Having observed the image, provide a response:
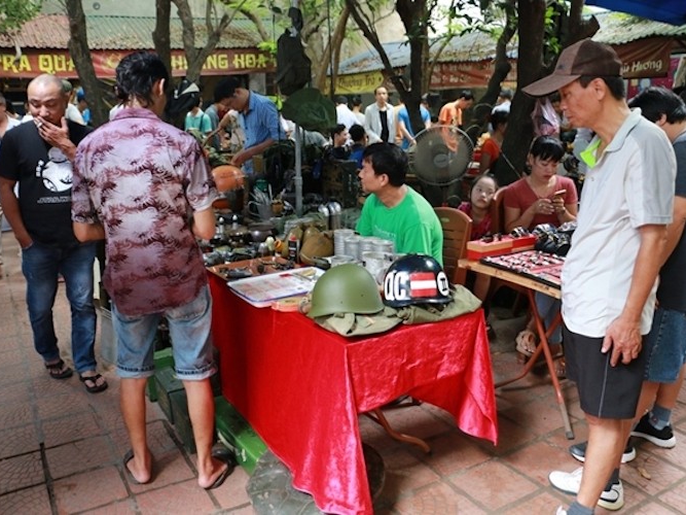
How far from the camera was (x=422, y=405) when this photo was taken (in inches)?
136

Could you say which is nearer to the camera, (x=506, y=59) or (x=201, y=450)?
(x=201, y=450)

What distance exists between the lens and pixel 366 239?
294 cm

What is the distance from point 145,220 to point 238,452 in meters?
1.29

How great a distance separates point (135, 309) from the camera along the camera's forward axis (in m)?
2.43

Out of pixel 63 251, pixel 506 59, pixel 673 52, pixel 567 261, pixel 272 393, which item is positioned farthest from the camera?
pixel 673 52

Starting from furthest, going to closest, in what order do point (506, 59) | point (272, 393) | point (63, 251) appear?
point (506, 59) → point (63, 251) → point (272, 393)

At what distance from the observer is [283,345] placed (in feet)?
8.23

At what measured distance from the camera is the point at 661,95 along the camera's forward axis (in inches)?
106

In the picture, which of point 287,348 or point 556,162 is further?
point 556,162

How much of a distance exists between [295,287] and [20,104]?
44.5ft

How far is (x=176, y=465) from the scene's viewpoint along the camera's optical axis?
2925 millimetres

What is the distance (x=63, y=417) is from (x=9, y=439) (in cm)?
30

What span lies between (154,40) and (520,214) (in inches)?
196

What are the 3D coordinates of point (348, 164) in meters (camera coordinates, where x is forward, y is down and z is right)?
(4.98, -0.81, 0.04)

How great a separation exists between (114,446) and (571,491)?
2.33 meters

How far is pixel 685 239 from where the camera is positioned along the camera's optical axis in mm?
2506

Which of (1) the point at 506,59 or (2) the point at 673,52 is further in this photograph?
(2) the point at 673,52

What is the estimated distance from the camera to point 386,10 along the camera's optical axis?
730 inches

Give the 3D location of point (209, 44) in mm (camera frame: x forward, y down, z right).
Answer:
(9018, -3354, -2112)

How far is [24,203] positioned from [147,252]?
149cm

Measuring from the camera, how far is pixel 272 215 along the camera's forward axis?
4.30 metres

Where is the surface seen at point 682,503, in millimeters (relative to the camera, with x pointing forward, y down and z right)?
(2578, 1105, 1529)
